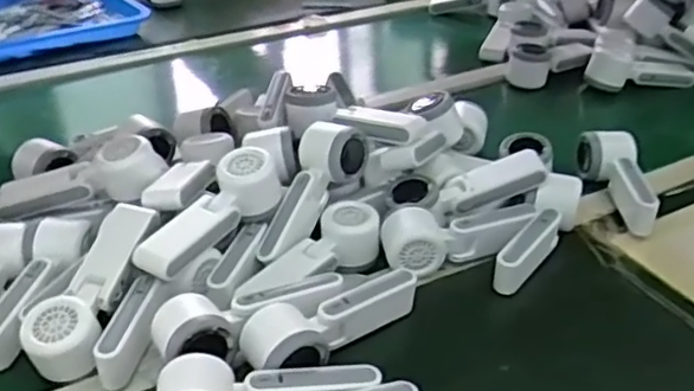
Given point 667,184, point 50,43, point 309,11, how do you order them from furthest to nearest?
point 309,11, point 50,43, point 667,184

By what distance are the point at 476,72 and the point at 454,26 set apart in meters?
0.291

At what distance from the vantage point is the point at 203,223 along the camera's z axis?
0.667 meters

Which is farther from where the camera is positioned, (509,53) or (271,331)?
(509,53)

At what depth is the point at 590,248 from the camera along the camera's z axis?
0.755 meters

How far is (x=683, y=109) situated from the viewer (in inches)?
48.50

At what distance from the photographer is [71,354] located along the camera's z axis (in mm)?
585

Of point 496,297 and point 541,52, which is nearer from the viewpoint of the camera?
point 496,297

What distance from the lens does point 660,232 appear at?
0.770m

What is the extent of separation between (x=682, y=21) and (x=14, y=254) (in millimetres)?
967

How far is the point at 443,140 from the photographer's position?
32.30 inches

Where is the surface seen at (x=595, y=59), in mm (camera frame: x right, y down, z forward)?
(362, -198, 1078)

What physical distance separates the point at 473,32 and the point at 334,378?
3.263ft

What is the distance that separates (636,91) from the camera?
3.578ft

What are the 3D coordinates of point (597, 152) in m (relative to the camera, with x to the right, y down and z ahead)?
(0.289, -0.050, 0.853)

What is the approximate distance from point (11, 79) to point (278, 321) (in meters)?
0.755

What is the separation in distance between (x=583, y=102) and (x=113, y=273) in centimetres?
75.3

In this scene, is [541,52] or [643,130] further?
[643,130]

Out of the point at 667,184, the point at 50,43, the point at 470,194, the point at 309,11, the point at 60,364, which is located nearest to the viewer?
the point at 60,364

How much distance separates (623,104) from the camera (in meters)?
1.101

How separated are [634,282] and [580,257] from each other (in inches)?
2.29

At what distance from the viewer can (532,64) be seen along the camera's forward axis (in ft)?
3.584

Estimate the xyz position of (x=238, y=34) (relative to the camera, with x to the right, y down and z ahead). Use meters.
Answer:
(-0.192, -0.284, 1.310)
